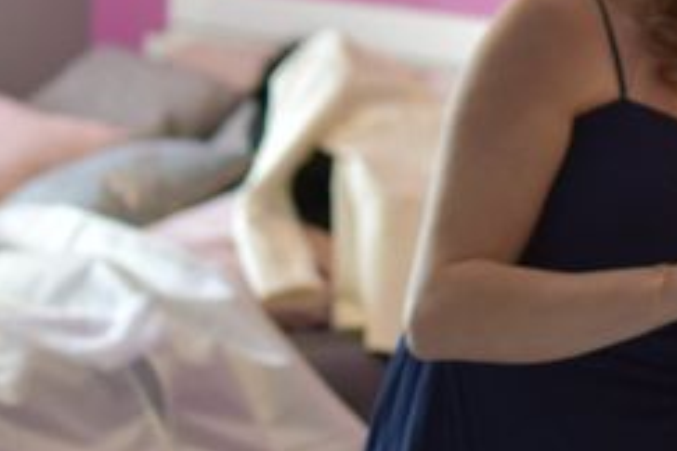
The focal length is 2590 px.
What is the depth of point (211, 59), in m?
5.016
